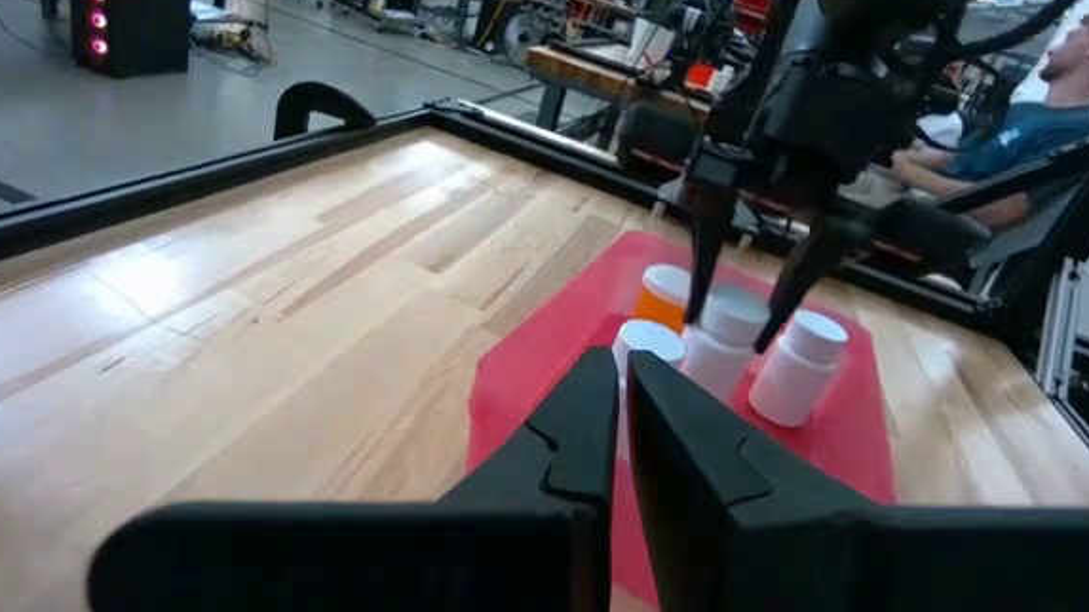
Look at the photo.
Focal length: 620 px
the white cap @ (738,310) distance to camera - 33 cm.
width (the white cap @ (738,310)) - 3 cm.
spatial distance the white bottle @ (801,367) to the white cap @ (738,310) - 9 cm.
